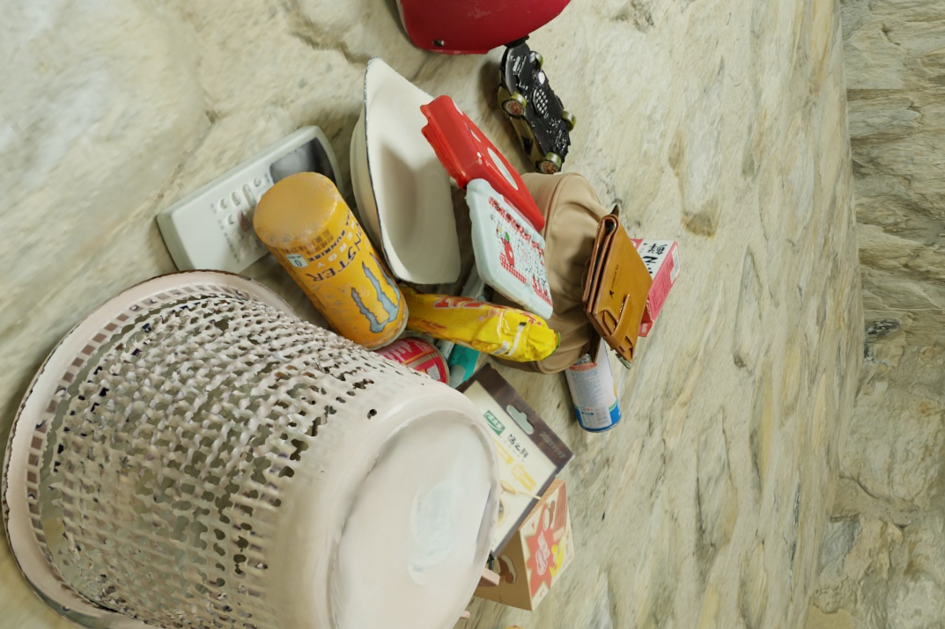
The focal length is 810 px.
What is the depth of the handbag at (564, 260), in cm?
82.8
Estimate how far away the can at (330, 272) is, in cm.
56.1
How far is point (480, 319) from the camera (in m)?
0.635
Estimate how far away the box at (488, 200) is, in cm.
67.2
